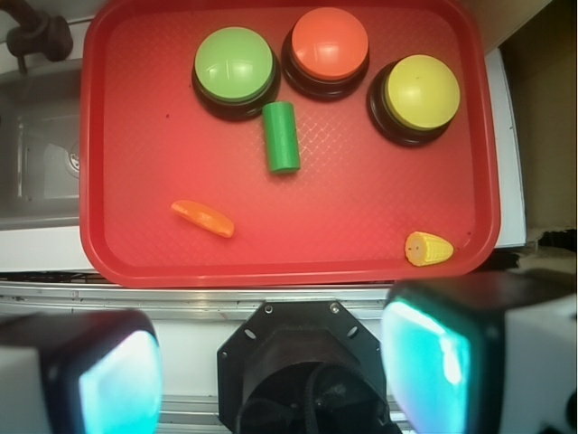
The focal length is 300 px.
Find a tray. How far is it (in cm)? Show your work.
Location: (126, 181)
Opposite edges: (80, 143), (494, 143)
Size in pixels = 494 - 80 = 414 px
True size ≈ 40.7 cm
Depth = focal length * true size / size in pixels = 300 * 40.7 / 414 = 29.5 cm
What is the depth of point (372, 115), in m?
0.290
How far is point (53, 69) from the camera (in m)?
0.299
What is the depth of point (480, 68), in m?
0.283
